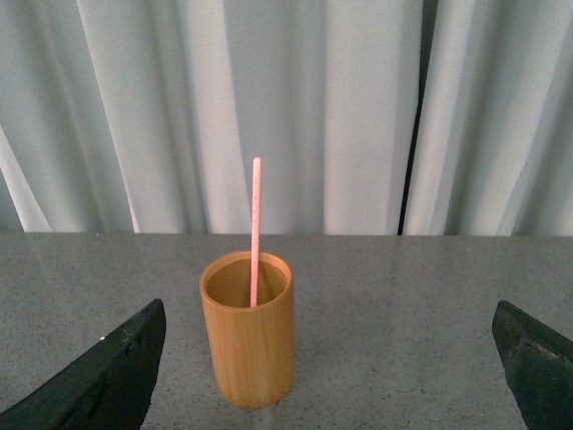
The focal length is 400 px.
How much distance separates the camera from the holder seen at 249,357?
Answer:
0.338 m.
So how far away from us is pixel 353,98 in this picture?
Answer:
0.535 m.
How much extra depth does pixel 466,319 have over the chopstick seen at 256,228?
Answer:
0.106 m.
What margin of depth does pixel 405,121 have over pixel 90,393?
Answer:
0.492 m.
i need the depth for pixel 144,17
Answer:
0.510 m.
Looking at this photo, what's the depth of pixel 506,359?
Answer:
0.093 m.
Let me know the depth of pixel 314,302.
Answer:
0.510 m.
